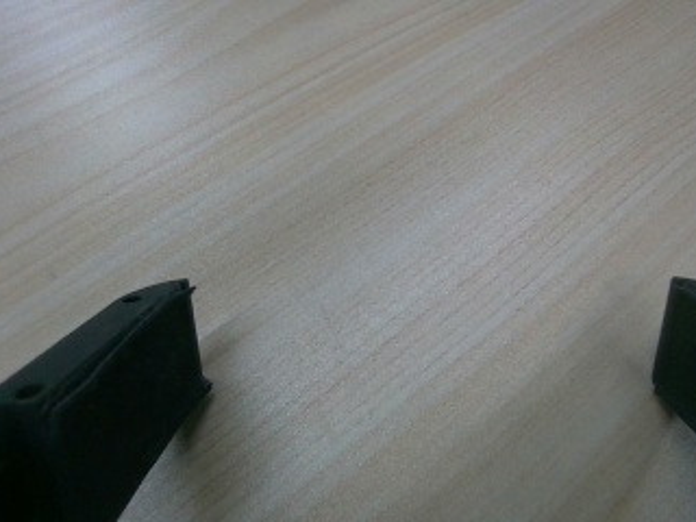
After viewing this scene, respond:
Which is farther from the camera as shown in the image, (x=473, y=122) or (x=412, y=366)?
(x=473, y=122)

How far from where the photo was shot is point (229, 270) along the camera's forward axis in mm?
111

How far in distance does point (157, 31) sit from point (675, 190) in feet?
0.523

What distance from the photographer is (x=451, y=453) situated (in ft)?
0.292

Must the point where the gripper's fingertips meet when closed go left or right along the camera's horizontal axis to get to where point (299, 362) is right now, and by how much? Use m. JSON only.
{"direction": "left", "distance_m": 0.030}

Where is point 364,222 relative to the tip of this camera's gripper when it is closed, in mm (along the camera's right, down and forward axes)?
(-16, -16, 3)

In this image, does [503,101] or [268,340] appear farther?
[503,101]

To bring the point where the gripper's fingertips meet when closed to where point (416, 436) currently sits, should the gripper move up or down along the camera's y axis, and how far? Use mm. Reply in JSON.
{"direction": "down", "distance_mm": 28}

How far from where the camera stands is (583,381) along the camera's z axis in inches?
3.67

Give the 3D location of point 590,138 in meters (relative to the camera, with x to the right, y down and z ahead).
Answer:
(0.066, -0.034, 0.123)

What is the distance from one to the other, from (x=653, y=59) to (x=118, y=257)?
16.1cm

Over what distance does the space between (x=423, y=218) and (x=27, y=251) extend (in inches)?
3.71

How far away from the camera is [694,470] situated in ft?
0.275

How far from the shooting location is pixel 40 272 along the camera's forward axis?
0.114 metres

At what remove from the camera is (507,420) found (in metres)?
0.091

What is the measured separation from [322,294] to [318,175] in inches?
1.33

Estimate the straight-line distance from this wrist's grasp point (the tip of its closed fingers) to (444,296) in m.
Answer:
0.008

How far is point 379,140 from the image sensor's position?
0.417ft

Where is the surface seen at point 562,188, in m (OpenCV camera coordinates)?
(0.055, -0.019, 0.116)

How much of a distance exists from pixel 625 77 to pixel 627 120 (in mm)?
18

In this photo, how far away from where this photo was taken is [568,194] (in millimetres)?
115

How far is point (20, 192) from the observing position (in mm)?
126

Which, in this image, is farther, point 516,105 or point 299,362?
point 516,105

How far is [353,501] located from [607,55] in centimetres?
14.4

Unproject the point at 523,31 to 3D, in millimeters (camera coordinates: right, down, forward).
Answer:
(56, -73, 145)
